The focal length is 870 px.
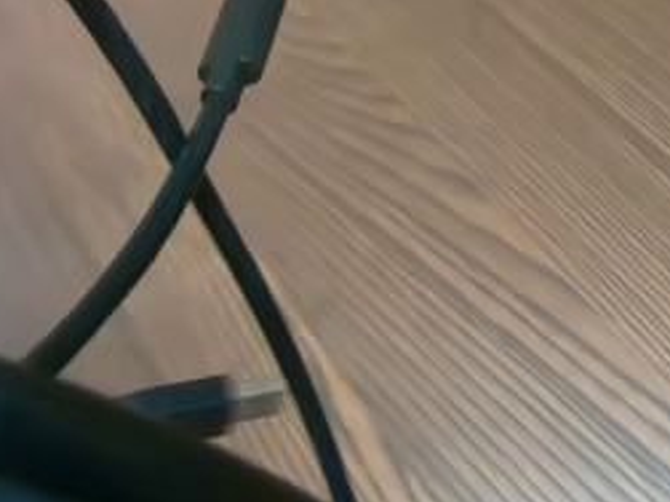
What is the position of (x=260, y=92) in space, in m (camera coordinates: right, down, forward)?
(-0.043, -0.099, 0.557)

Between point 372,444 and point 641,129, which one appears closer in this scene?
point 372,444

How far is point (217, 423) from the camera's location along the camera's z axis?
1.455ft

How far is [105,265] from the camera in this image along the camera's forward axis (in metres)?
0.517

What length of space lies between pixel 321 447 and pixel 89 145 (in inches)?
10.27

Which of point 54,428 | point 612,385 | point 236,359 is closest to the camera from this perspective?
point 54,428

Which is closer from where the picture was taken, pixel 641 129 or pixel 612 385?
pixel 612 385

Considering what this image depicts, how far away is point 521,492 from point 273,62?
12.51 inches

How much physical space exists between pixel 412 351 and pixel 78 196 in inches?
9.27

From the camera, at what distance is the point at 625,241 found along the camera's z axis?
0.433 m

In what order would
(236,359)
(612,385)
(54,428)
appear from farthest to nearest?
1. (236,359)
2. (612,385)
3. (54,428)

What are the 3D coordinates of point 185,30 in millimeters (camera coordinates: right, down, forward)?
(-96, -147, 605)

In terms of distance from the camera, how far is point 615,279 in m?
0.424

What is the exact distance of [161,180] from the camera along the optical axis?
53.9cm

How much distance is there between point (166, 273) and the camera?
1.647 ft

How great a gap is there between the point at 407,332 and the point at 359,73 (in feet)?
0.604

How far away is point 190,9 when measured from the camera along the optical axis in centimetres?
61.5

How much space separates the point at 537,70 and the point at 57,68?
0.321 m

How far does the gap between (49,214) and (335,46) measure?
0.654 feet

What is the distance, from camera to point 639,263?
16.72 inches

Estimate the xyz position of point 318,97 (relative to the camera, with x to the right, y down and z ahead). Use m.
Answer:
(-0.007, -0.094, 0.542)

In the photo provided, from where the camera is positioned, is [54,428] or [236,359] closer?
[54,428]

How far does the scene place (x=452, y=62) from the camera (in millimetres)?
529
